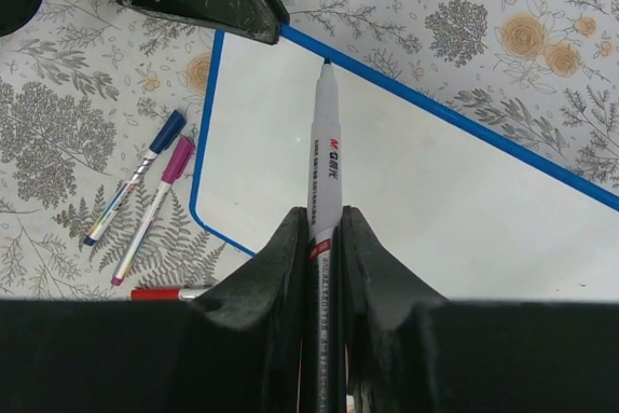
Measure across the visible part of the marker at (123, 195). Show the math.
Actual span ≈ 14.1 cm
Endpoints: (88, 245), (181, 114)
Apparent span = √((181 - 88)² + (245 - 114)²) = 161 px
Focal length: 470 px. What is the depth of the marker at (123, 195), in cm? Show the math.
Depth = focal length · actual span / apparent span = 470 · 14.1 / 161 = 41.2 cm
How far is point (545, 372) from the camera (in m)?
0.031
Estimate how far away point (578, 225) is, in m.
0.256
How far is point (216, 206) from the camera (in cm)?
37.8
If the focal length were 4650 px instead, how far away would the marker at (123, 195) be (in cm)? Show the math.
Depth = focal length · actual span / apparent span = 4650 · 14.1 / 161 = 407.2 cm
